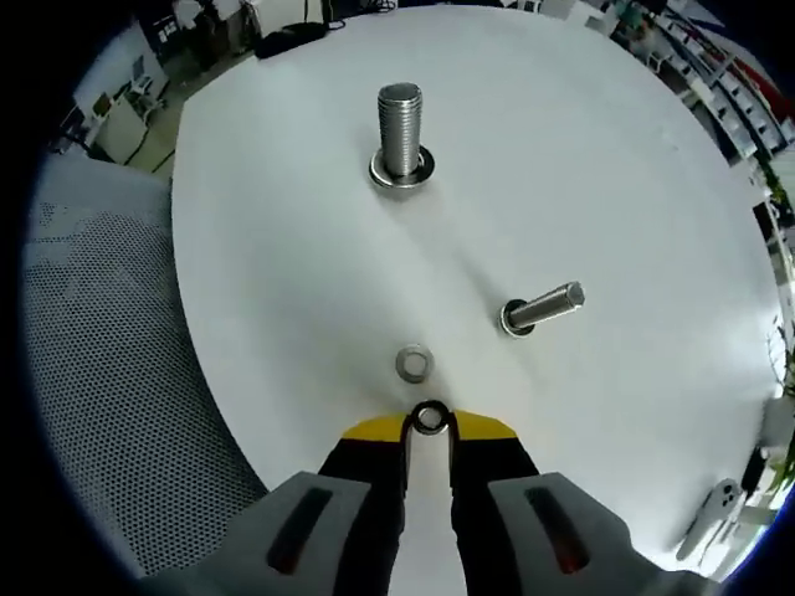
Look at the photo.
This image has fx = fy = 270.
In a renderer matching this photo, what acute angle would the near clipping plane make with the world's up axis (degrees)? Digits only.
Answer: 77
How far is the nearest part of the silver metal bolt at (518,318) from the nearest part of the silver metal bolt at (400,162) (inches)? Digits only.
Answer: 3.0
